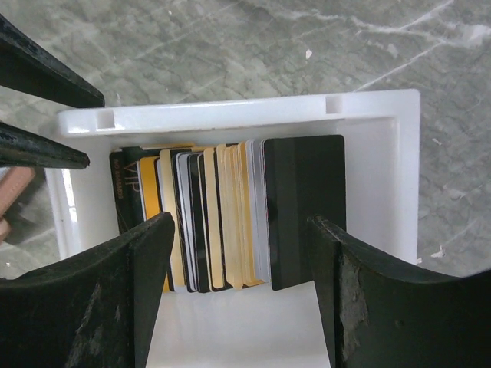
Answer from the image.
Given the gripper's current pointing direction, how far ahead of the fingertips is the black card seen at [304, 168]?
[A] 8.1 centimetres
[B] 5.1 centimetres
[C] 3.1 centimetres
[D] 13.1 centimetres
C
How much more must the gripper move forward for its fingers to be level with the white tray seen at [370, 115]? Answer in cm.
1.4 centimetres
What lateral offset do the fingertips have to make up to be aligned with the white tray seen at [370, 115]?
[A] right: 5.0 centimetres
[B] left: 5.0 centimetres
A
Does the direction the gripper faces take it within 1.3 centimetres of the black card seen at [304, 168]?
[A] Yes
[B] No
B
